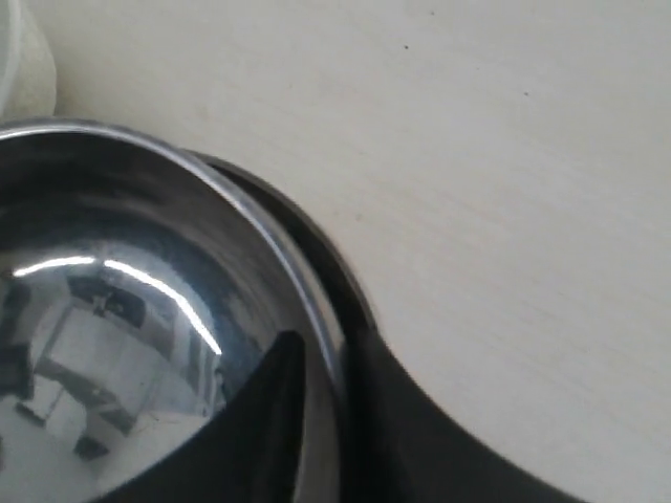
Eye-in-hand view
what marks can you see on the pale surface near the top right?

there are a few tiny dark specks on it.

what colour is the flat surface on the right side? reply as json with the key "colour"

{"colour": "off-white"}

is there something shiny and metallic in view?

yes, there is

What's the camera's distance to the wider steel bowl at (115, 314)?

The wider steel bowl at (115, 314) sits about 14.5 centimeters away.

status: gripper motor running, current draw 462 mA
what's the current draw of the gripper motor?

462 mA

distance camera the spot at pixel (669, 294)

Maybe 17.5 centimeters.

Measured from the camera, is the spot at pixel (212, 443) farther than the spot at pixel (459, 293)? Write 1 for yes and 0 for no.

0

